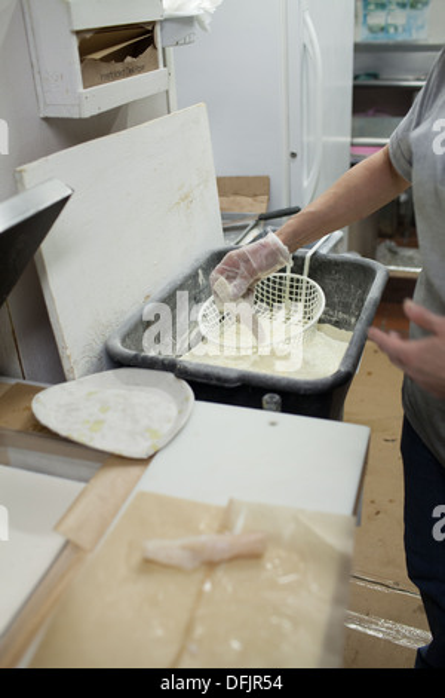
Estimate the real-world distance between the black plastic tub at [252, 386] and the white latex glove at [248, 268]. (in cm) 32.7 cm
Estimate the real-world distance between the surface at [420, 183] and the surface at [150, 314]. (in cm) 53.3 cm
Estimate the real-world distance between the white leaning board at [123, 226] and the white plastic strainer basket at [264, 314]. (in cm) 37.4 cm
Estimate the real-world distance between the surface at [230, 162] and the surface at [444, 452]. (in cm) 122.0 cm
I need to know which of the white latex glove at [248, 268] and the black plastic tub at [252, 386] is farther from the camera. Looks like the white latex glove.
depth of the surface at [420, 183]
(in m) I'd estimate 1.468 m.
